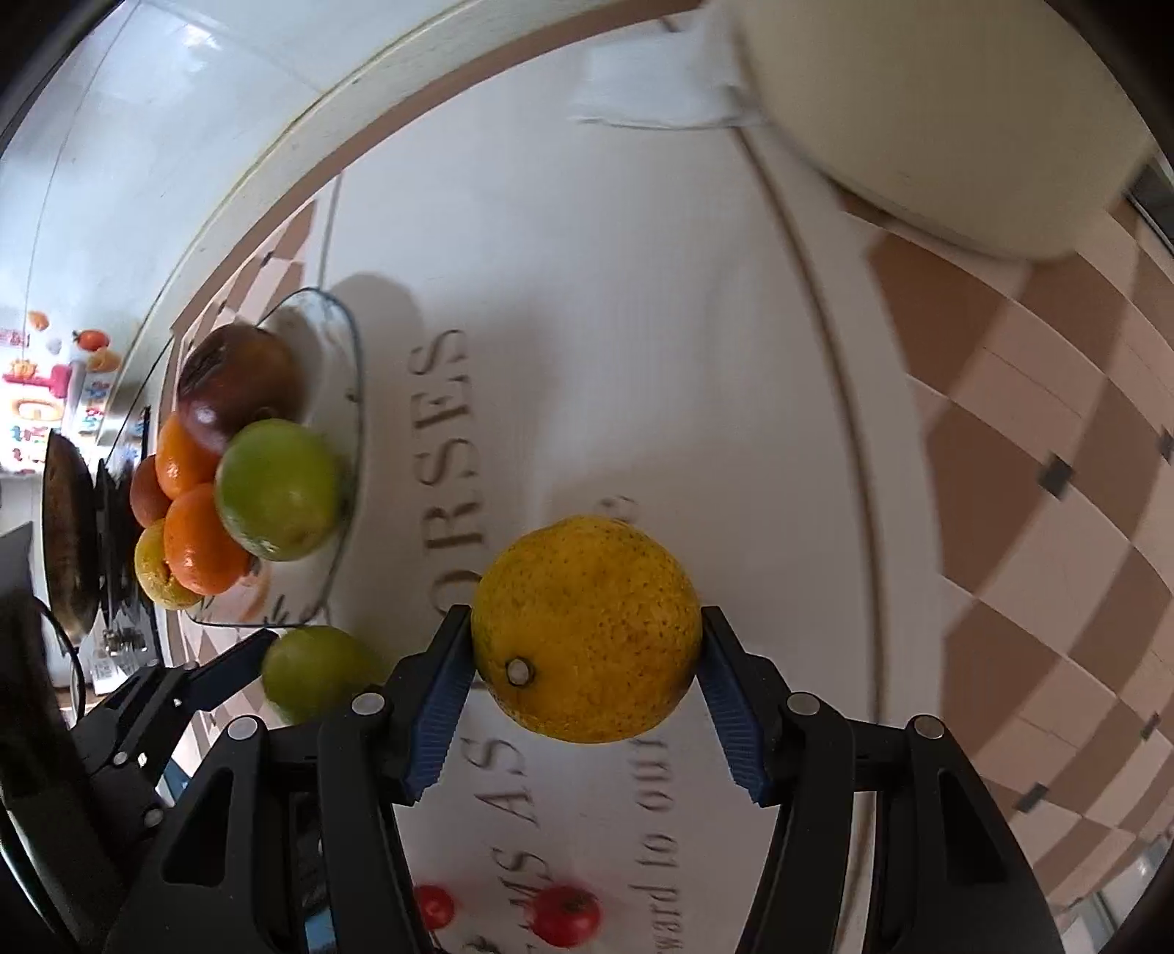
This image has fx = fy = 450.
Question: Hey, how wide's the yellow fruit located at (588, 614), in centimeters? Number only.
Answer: 5.4

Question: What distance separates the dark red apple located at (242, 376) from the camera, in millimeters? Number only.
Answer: 147

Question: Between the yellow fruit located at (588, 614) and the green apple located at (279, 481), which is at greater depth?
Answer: green apple

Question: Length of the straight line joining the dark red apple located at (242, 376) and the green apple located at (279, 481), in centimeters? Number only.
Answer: 6.1

